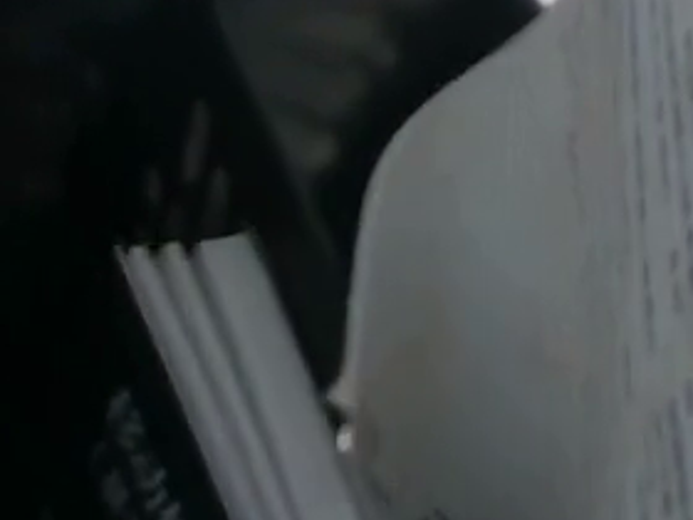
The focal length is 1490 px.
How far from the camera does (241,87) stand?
283 millimetres

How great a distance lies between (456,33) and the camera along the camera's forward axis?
13.20 inches

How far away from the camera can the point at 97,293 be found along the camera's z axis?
33.0cm

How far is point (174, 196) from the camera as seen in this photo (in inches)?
12.24

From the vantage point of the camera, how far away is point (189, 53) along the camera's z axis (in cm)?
29.3

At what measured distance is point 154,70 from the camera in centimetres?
30.0

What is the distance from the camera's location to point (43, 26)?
27.9 cm

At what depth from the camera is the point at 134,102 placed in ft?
1.00
